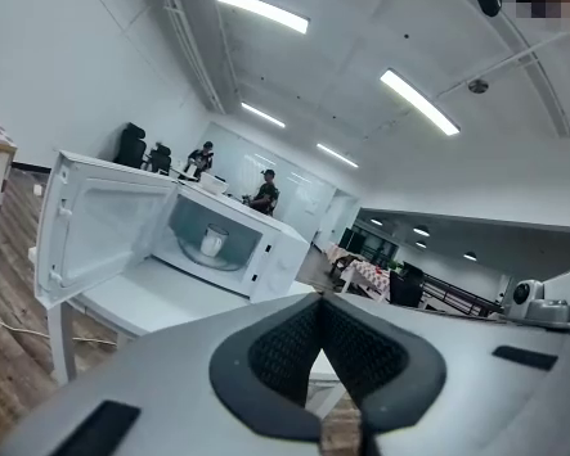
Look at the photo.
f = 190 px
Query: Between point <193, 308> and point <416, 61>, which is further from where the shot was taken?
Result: Point <416, 61>
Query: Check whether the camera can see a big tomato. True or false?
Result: False
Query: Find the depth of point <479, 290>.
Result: 4.92 m
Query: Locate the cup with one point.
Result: <214, 243>
